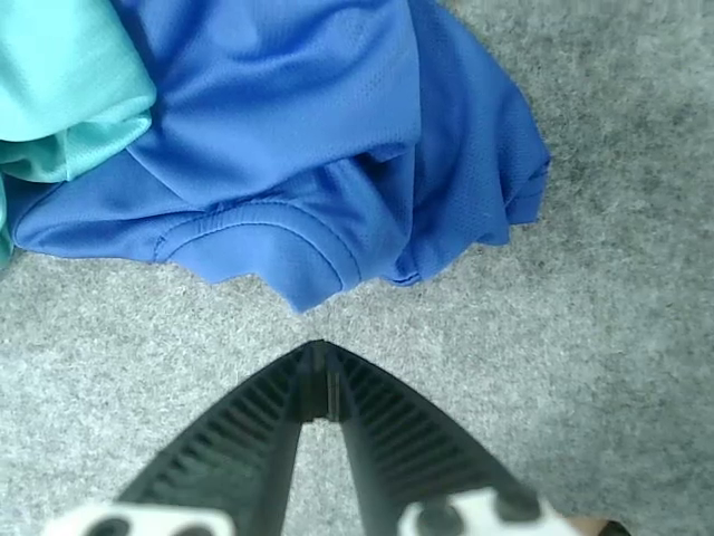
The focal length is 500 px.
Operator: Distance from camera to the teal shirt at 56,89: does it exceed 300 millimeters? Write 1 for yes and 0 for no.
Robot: 0
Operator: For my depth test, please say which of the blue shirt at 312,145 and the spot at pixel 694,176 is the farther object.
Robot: spot at pixel 694,176
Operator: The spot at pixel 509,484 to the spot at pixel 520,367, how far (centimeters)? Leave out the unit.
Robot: 12.3
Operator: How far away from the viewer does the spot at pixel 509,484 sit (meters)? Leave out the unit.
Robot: 0.081
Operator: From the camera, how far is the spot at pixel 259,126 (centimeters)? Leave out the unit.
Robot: 15.8
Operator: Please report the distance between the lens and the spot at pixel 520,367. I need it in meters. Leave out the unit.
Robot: 0.197
